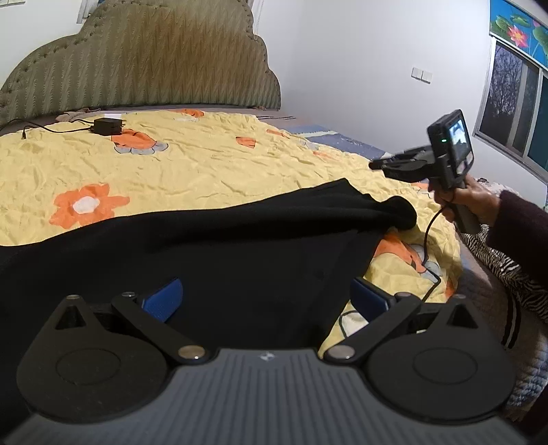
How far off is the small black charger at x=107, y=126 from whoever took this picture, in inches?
17.5in
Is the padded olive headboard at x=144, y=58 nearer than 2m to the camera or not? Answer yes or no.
Yes
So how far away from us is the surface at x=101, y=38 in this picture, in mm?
674mm
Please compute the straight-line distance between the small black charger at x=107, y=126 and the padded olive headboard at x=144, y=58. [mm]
754mm
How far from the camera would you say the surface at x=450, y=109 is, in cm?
155.4cm
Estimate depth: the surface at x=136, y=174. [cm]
29.8cm
